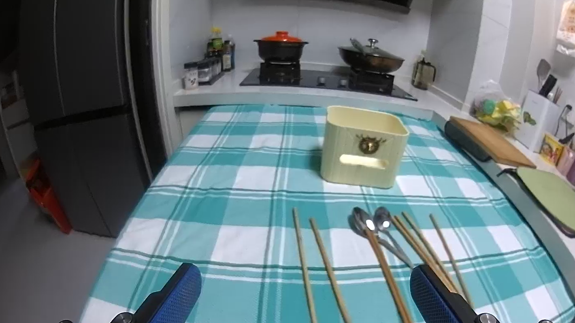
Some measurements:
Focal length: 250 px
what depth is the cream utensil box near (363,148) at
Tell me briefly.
Approximately 45.3 centimeters.

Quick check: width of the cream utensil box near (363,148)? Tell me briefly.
Close to 15.7 centimeters.

